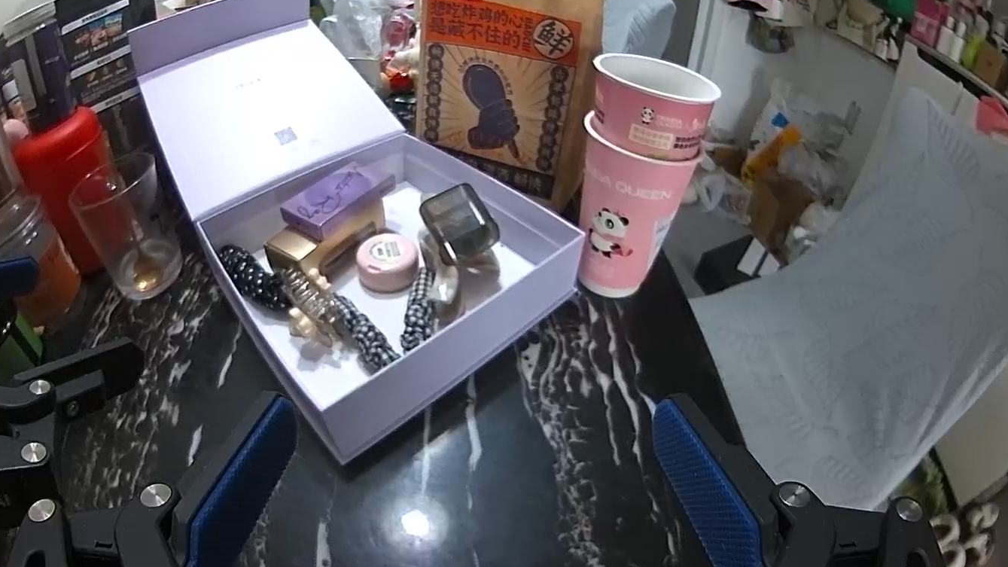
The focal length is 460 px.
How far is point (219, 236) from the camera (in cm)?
34.9
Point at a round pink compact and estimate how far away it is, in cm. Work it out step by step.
Location: (386, 260)
Edge pixels: (357, 262), (418, 262)
Size in pixels = 418 - 357 = 61 px
True size ~ 4.7 cm
Distance from the camera = focal length * true size / size in pixels = 460 * 4.7 / 61 = 35.4 cm
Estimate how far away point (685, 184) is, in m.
0.286
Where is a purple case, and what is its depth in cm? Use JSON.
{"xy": [327, 202], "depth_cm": 34.8}
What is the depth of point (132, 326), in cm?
31.5
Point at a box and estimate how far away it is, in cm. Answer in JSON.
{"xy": [257, 107], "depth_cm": 39.8}
